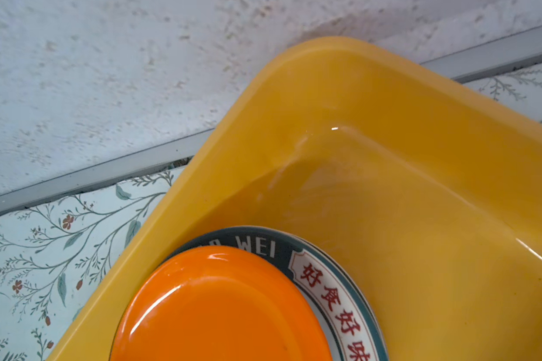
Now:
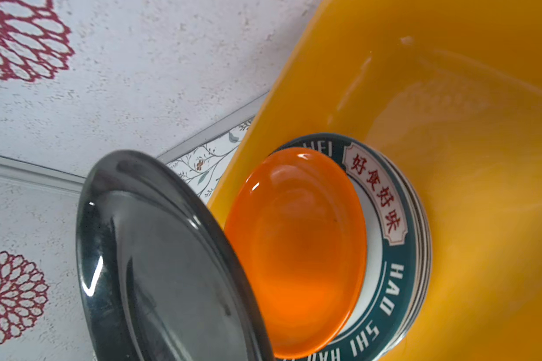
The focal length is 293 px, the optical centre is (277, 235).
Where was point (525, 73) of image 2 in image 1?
[464, 192]
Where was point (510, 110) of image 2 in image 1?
[448, 222]
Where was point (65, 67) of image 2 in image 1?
out of view
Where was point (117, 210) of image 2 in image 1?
out of view
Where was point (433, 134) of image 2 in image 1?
[375, 233]
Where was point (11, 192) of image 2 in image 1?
out of view
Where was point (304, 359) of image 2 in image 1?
out of view
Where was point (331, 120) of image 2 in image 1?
[260, 199]
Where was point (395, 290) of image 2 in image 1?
out of view
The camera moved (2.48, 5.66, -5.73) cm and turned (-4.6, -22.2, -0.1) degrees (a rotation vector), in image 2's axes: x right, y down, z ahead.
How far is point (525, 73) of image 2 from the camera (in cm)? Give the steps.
In image 1: (464, 192)
Lens distortion: small, but non-square pixels can throw off triangulation
Depth by eye ≈ 18.2 cm
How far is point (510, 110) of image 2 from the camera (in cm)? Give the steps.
In image 1: (448, 222)
Lens distortion: small, but non-square pixels can throw off triangulation
Depth by eye ≈ 19.4 cm
